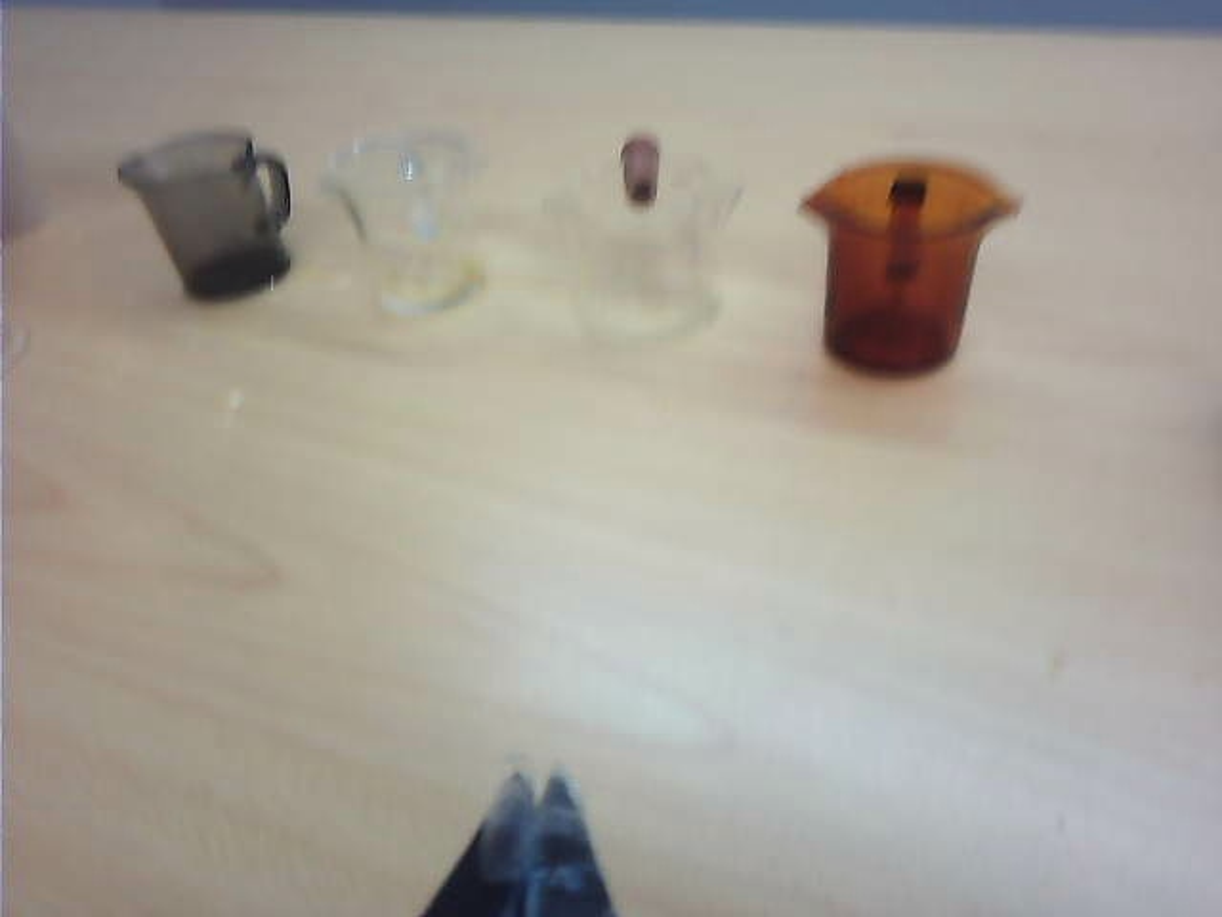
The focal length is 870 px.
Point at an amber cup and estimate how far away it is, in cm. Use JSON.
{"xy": [909, 220], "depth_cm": 30.9}
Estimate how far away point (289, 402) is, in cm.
34.8
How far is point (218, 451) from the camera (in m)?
0.33
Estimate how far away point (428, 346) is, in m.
0.37
